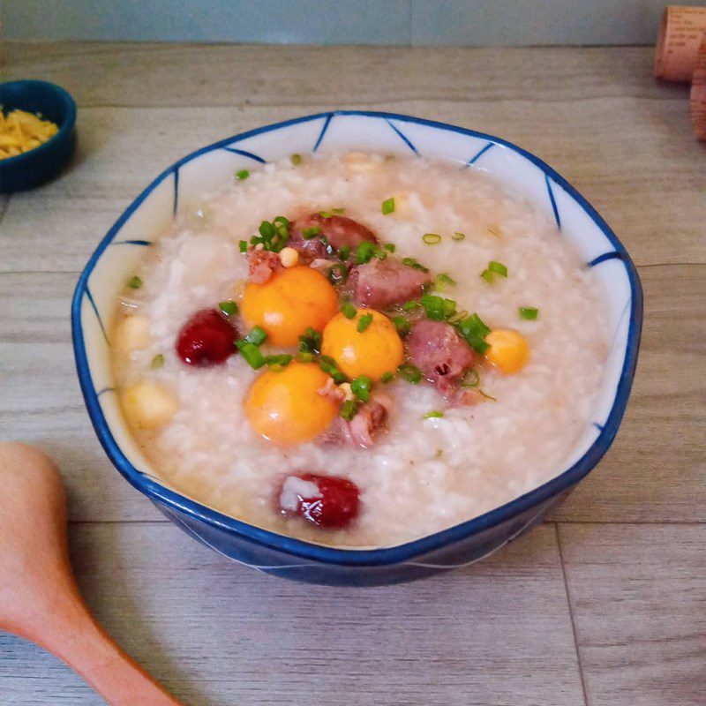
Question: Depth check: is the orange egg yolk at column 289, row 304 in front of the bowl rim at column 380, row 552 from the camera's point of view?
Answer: nope

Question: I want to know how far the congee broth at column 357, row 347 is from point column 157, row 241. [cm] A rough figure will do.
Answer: approximately 9 centimetres

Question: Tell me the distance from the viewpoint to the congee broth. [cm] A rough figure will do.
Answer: approximately 35 centimetres

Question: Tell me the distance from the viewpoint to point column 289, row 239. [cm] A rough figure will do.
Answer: approximately 39 centimetres

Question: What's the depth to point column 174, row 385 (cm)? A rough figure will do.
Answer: approximately 36 centimetres

